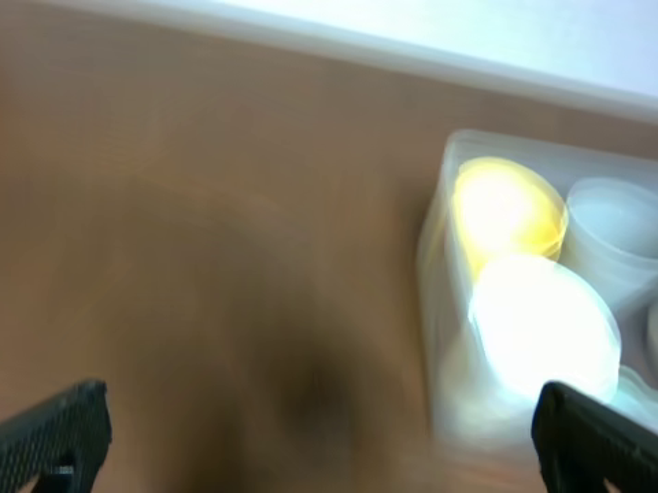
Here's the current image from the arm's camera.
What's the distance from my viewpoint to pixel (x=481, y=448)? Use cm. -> Approximately 26.0cm
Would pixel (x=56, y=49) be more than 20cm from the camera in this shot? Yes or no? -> Yes
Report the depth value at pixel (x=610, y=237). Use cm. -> Approximately 32.6cm
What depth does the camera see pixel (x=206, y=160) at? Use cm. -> Approximately 40.2cm
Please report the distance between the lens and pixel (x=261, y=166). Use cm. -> Approximately 40.9cm
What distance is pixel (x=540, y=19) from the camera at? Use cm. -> Approximately 53.8cm
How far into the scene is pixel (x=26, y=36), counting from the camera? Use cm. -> Approximately 48.8cm
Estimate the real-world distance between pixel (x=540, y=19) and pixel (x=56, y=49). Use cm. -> Approximately 56.1cm
